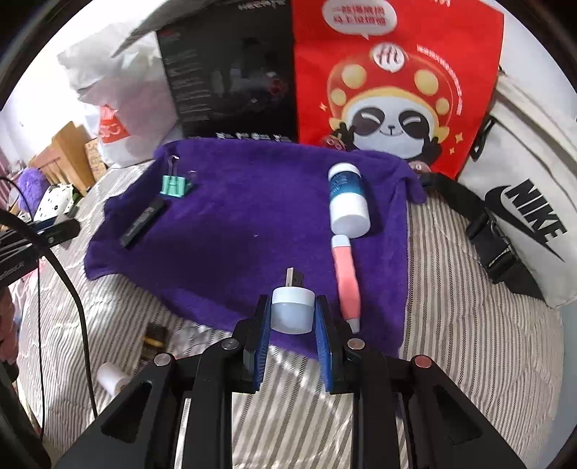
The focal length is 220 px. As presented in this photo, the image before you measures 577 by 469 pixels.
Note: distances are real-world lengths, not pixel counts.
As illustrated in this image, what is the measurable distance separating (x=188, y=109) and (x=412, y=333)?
0.42 meters

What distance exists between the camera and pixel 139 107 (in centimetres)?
23.6

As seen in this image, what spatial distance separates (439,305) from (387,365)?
14.9 centimetres

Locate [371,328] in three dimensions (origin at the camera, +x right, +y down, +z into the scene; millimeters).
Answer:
(58, 61, 147)

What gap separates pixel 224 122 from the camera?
11.48 inches

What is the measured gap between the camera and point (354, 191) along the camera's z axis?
0.646 ft

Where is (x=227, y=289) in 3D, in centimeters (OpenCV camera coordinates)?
(-5.8, 3.9, 18.7)

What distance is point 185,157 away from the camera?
0.29 metres

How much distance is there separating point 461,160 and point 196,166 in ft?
1.21

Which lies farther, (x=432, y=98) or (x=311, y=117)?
(x=311, y=117)

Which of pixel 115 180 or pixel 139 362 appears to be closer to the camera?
pixel 139 362

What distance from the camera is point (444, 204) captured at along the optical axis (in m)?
0.24

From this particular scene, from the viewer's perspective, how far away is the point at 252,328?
0.09 m

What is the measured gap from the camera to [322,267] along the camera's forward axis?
194mm

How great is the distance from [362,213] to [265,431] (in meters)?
0.20

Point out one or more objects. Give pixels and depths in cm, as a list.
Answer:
- small white USB light (292, 312): 10.7 cm
- striped bedding (469, 325): 15.3 cm
- bottle (348, 200): 19.1 cm
- stick (142, 223): 22.6 cm
- clip (175, 185): 25.3 cm
- pen (347, 280): 17.4 cm

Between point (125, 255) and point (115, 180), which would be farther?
point (115, 180)

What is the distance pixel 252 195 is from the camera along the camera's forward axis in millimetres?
249
